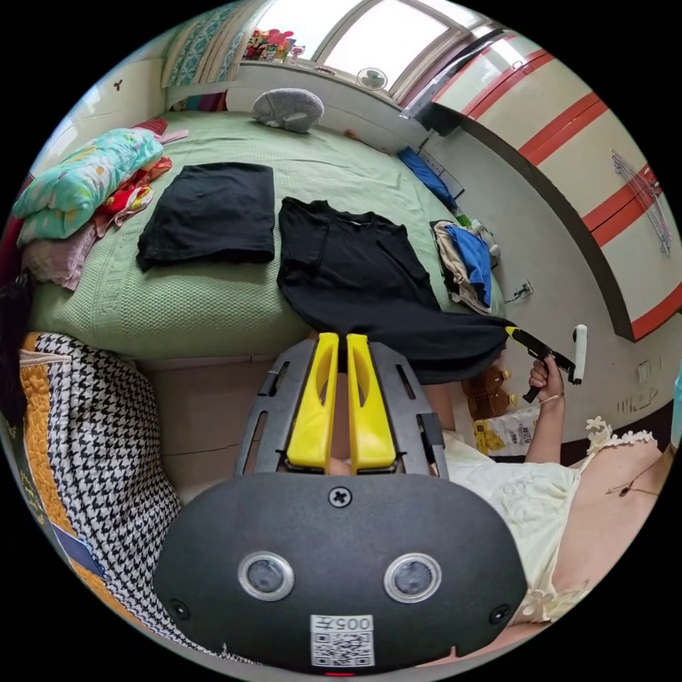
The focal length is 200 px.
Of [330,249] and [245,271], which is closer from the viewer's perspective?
[245,271]

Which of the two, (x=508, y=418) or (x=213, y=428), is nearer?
(x=213, y=428)

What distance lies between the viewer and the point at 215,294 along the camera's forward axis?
0.374 m

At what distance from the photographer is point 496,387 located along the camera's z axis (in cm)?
122.3

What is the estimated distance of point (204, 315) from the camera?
1.195ft

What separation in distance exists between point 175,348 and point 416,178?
6.481 ft

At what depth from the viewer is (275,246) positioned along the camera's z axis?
0.472 meters

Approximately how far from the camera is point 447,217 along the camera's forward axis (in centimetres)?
116.8

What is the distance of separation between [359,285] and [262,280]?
10.05 inches

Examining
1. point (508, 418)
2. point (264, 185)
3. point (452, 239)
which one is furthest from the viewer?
point (508, 418)

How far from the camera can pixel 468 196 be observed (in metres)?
1.244

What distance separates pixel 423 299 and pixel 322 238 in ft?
1.217

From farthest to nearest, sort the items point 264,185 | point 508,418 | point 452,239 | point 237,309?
point 508,418
point 452,239
point 264,185
point 237,309

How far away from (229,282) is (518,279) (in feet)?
5.626

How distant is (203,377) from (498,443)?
1.968m

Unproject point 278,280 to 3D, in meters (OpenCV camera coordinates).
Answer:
(-0.155, -0.157, 0.449)

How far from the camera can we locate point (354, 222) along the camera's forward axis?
0.614 m

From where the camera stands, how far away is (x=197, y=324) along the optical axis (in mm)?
360

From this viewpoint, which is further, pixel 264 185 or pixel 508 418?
pixel 508 418

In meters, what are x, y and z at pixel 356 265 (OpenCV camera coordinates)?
(0.036, -0.234, 0.549)

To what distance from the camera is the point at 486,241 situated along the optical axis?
99.9 cm

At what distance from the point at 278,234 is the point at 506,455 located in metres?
1.928

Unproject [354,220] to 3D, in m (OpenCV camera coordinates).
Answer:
(0.039, -0.440, 0.620)
